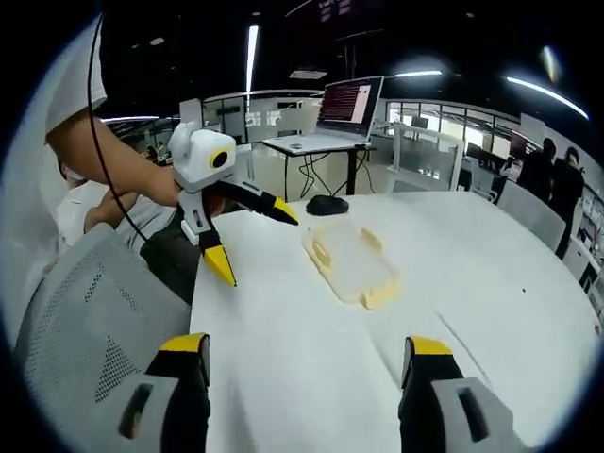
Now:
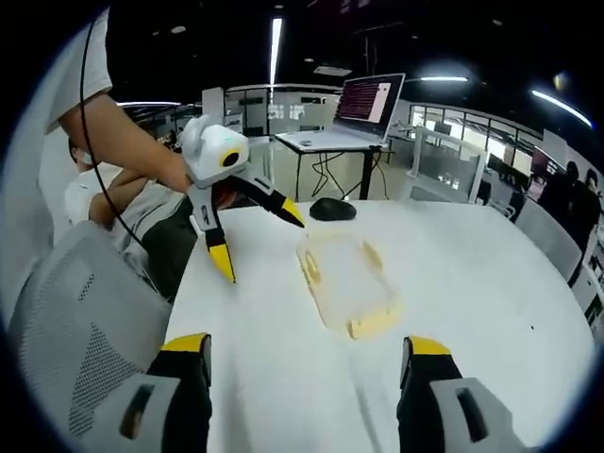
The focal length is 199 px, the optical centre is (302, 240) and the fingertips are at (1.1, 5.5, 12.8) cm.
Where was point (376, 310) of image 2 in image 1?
[383, 284]
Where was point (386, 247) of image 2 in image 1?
[383, 233]
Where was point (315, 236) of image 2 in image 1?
[317, 228]
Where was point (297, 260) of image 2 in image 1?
[303, 250]
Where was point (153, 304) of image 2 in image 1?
[173, 305]
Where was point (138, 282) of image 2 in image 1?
[157, 283]
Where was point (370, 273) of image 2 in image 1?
[372, 254]
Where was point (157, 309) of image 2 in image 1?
[177, 310]
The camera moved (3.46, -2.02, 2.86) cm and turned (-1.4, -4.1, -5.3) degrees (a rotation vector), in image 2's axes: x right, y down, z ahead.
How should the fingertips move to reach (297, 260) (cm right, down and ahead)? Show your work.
Match in image 1: (303, 250)
Lens distortion: small
Without the rotation = (303, 250) rotated by (1.4, 4.1, 5.3) degrees = (317, 246)
Disparity in x = 317 - 297 = 20 px
Pixels from centre = 317 - 302 = 15 px
Depth = (focal length × move right - pixels from centre × move ahead) / disparity = (199 × 3.46 - 15 × 2.86) / 20 = (688.54 - 42.9) / 20 = 645.64 / 20 = 32.3 cm
Right of the camera = (x - centre x) × depth / focal length = (297 - 302) × 32.3 / 199 = -0.8 cm
Down from the camera = (y - centre y) × depth / focal length = (260 - 240) × 32.3 / 199 = 3.2 cm
From the fingertips = (right, down, depth) - fingertips = (-0.8, 3.2, 32.3) - (1.1, 5.5, 12.8) = (-1.9, -2.3, 19.5) cm
Between the fingers? no
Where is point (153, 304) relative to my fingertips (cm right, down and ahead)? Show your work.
Match in image 1: (173, 305)
Lens distortion: too large to triangulate
Depth ≈ 20.6 cm
Right of the camera ≈ -20.4 cm
Down from the camera ≈ 8.7 cm
From the fingertips = (right, down, depth) - fingertips = (-20.4, 8.7, 20.6) - (1.1, 5.5, 12.8) = (-21.5, 3.2, 7.8) cm
Between the fingers? no
